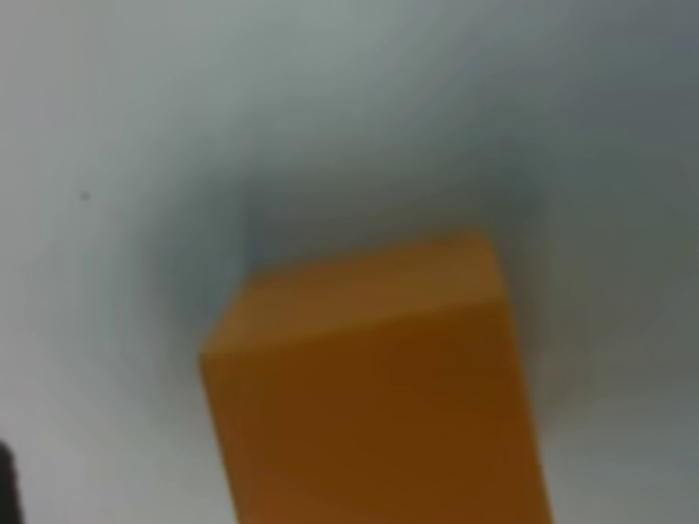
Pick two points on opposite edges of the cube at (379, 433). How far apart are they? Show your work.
True size ~ 3.7 cm
Opposite edges: (225, 465), (526, 404)
Size in the image = sqrt((526 - 225)**2 + (465 - 404)**2) = 307 px
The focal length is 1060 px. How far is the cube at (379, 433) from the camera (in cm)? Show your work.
Distance = focal length * true size / size in the image = 1060 * 3.7 / 307 = 12.8 cm
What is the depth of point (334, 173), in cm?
16.0
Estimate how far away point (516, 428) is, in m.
0.126
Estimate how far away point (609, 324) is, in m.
0.163
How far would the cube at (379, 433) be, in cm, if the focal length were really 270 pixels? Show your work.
Distance = focal length * true size / size in the image = 270 * 3.7 / 307 = 3.3 cm
